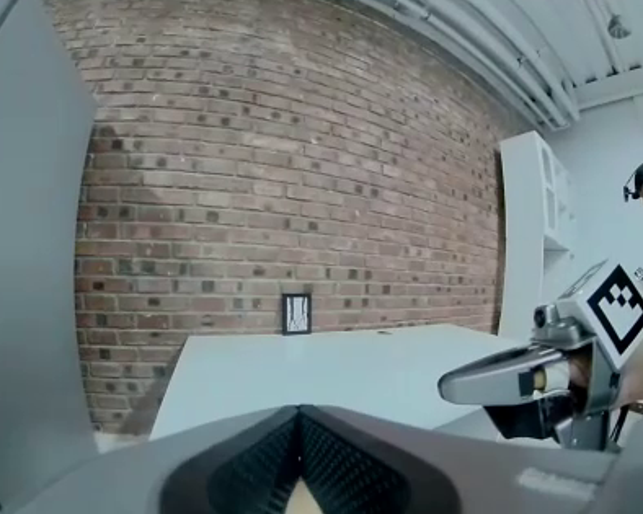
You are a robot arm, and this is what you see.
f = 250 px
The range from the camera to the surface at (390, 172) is 1113 mm.
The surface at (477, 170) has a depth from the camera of 1432 mm.
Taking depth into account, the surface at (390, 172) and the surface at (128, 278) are 1139 mm apart.
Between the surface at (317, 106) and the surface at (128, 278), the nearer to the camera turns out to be the surface at (128, 278).
